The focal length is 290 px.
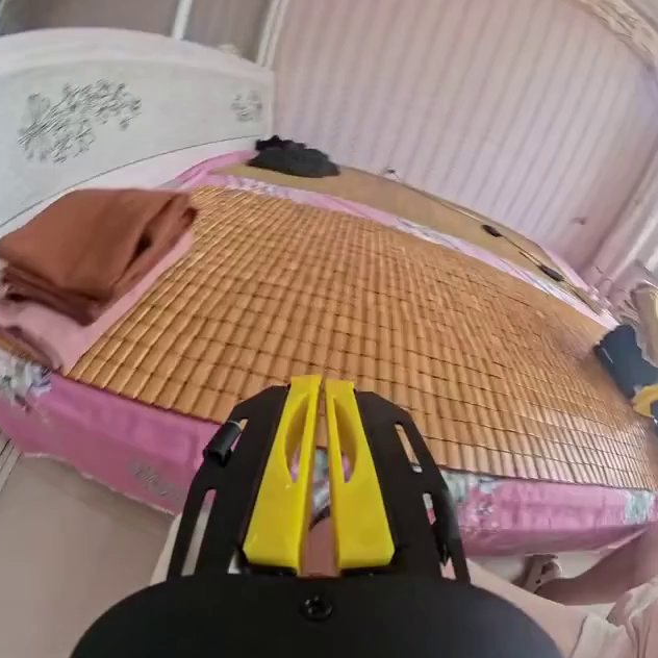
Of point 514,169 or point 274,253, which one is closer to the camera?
point 274,253

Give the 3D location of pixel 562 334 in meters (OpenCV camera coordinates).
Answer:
(0.695, -0.010, 0.711)

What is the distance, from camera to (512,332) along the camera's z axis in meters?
0.60

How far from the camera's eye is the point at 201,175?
3.390 ft

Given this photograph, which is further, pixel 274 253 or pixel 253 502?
pixel 274 253

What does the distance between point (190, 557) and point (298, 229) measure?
75.4 centimetres

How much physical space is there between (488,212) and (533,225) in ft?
1.24

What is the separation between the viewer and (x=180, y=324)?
0.39m

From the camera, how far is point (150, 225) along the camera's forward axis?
37.1cm

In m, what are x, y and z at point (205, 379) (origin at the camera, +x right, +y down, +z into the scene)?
(-0.148, 0.057, 0.327)

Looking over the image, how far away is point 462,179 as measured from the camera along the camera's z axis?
1.73 m

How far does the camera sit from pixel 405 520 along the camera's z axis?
6.1cm

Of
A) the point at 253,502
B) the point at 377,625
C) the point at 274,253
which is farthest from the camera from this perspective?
the point at 274,253

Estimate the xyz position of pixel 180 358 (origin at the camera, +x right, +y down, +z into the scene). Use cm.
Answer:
(-18.9, 3.3, 34.3)

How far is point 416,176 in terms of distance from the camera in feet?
5.83

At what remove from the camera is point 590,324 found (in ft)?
2.99

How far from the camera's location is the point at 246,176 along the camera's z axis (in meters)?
1.10

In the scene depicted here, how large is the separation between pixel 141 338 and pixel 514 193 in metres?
2.26

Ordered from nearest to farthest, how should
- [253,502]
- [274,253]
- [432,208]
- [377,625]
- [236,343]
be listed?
[377,625] → [253,502] → [236,343] → [274,253] → [432,208]

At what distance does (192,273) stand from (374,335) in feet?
1.10

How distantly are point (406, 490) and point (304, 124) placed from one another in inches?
82.92

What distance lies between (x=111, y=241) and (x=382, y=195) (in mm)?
1247

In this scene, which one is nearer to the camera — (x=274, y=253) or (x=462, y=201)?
(x=274, y=253)
